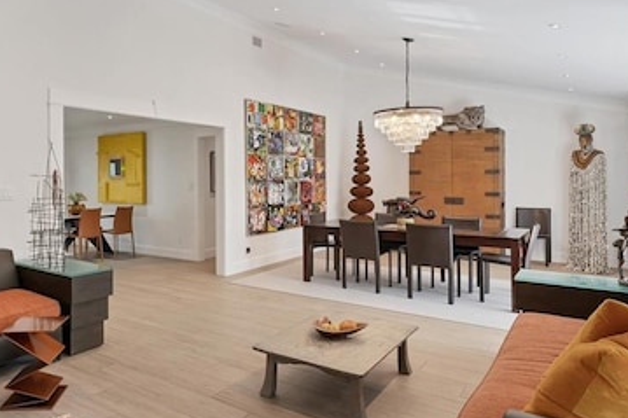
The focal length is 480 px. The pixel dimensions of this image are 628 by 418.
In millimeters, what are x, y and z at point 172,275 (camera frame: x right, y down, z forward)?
(-2043, 938, 6650)

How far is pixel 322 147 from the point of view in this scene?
8885 millimetres

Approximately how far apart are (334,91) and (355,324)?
6.64 m

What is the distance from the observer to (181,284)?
6134 millimetres

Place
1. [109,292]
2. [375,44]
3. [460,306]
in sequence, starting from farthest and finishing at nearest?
[375,44] > [460,306] > [109,292]

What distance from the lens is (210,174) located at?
789 cm

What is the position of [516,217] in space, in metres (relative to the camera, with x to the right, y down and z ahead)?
(3.31, 0.11, 8.86)

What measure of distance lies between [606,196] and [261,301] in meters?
6.18

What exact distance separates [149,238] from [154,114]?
3727 millimetres

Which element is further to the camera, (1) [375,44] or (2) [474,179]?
(2) [474,179]

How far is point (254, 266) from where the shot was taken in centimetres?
722

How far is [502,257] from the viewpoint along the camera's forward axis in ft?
20.3

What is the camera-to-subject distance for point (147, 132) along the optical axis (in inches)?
322

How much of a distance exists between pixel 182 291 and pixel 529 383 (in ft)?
14.0

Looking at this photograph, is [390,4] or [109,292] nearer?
[109,292]

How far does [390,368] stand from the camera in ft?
12.3

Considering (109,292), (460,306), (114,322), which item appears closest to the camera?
(109,292)

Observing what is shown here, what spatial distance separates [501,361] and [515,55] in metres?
4.72

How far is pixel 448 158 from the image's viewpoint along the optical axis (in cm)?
896

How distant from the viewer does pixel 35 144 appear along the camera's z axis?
3.98 m

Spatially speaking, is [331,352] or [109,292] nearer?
[331,352]

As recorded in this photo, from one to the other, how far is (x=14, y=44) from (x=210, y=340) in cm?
310

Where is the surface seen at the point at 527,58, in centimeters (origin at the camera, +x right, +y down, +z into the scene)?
(255, -188, 637)
